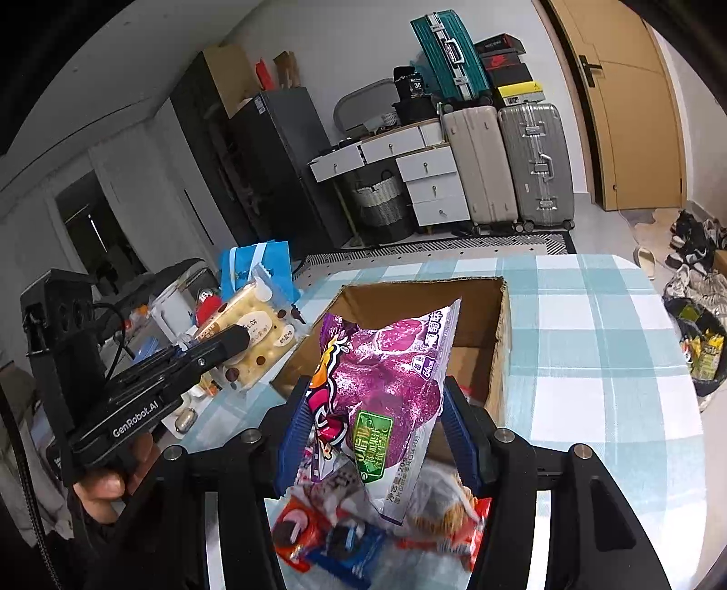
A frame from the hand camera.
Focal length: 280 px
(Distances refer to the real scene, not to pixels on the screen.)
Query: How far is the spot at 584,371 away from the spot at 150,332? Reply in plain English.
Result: Straight-line distance, the spot at 584,371 to the spot at 150,332: 130.1 cm.
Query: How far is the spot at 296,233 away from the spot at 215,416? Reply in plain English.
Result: Straight-line distance, the spot at 296,233 to the spot at 215,416: 204.5 cm.
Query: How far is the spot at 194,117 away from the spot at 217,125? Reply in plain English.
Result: Straight-line distance, the spot at 194,117 to the spot at 217,125: 40.2 cm.
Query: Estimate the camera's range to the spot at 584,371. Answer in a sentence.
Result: From the viewpoint of this photo, the spot at 584,371 is 23.2 cm away.
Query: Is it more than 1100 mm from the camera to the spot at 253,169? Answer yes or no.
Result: Yes.
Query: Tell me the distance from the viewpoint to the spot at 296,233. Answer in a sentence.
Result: The spot at 296,233 lies at roughly 220.4 cm from the camera.
